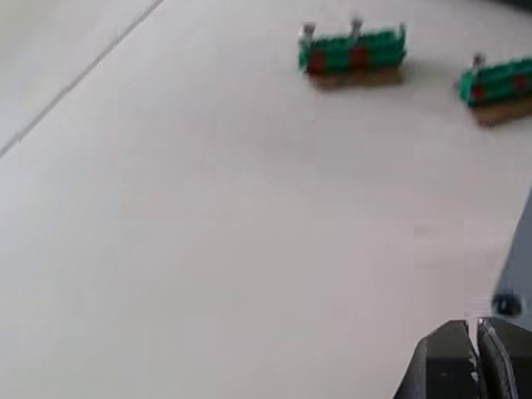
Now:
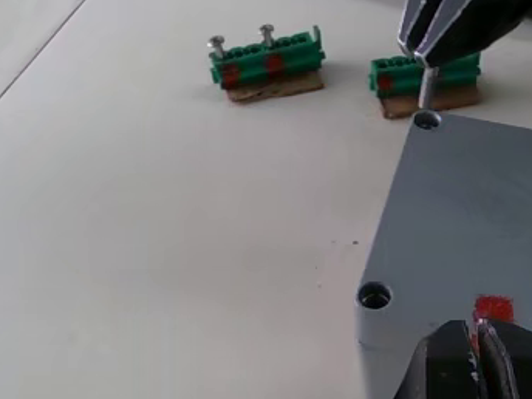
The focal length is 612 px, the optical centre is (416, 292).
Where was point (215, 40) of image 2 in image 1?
[307, 29]
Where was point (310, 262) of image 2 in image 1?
[380, 247]
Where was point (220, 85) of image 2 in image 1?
[304, 71]
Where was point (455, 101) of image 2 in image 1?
[531, 110]
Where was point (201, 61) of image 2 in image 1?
[288, 46]
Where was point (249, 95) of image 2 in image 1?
[331, 82]
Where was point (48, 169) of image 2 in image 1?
[134, 133]
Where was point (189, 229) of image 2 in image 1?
[265, 204]
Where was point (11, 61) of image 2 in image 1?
[106, 29]
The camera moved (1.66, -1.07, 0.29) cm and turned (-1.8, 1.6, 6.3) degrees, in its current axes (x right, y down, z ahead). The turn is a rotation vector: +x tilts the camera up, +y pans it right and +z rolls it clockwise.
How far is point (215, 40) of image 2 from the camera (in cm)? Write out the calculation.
Same point in image 1: (307, 29)
Lens distortion: small
With the camera's turn undone = (307, 29) rotated by (1.8, -1.6, -6.3) degrees = (258, 19)
Parallax in x = 258 - 215 = 43 px
Pixels from centre = 258 - 416 = -158 px
Depth = (focal length * move right - pixels from centre * move ahead) / parallax = (612 * 1.66 - (-158) * 0.29) / 43 = (1015.92 - (-45.82)) / 43 = 1061.74 / 43 = 24.7 cm
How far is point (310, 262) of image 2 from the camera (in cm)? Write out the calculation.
Same point in image 1: (380, 247)
Lens distortion: small
With the camera's turn undone = (380, 247) rotated by (1.8, -1.6, -6.3) degrees = (357, 233)
Parallax in x = 357 - 310 = 47 px
Pixels from centre = 357 - 416 = -59 px
Depth = (focal length * move right - pixels from centre * move ahead) / parallax = (612 * 1.66 - (-59) * 0.29) / 47 = (1015.92 - (-17.11)) / 47 = 1033.03 / 47 = 22.0 cm
